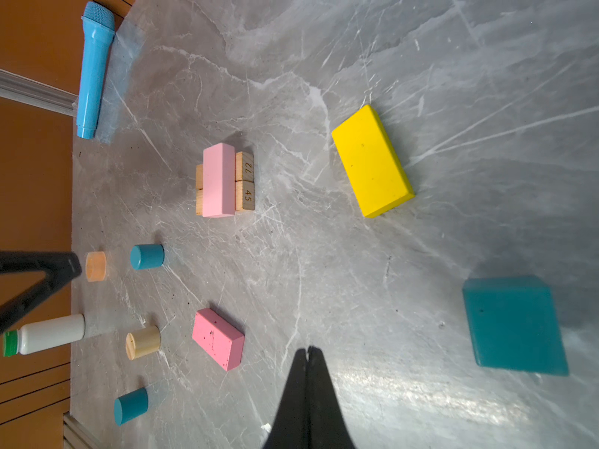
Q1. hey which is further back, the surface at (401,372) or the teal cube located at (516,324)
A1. surface at (401,372)

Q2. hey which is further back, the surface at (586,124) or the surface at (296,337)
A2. surface at (296,337)

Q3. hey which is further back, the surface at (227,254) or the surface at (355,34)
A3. surface at (227,254)

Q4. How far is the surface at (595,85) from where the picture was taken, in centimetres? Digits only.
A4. 10.5

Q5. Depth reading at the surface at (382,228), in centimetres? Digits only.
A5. 16.2

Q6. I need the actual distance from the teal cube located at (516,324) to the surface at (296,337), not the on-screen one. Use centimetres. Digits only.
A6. 14.5

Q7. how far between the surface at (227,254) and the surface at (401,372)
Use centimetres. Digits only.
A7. 18.1

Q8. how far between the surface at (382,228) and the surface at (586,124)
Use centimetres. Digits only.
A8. 10.3

